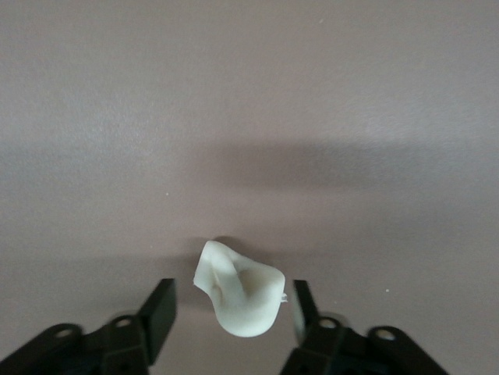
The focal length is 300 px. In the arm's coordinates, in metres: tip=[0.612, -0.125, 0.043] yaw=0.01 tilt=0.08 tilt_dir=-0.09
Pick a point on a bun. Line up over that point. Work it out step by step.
Bun: pixel (238, 297)
Where the gripper would land: (232, 292)
Error right in the image: about 0.004 m
Error up in the image: about -0.003 m
Image right, in the arm's axes = (cos(yaw), sin(yaw)) = (cos(0.01), sin(0.01)) = (1.000, 0.010)
Image up, in the arm's axes = (-sin(yaw), cos(yaw)) = (-0.010, 1.000)
Move = error right * image right + error up * image up = 0.004 * (1.000, 0.010) + (-0.003) * (-0.010, 1.000) = (0.004, -0.003) m
Goal = tip + move = (0.612, -0.125) + (0.004, -0.003) = (0.616, -0.128) m
Length of the move = sqrt(0.004^2 + (-0.003)^2) = 0.005 m
Lined up before the move (within 0.02 m)? 0.005 < 0.02, so yes
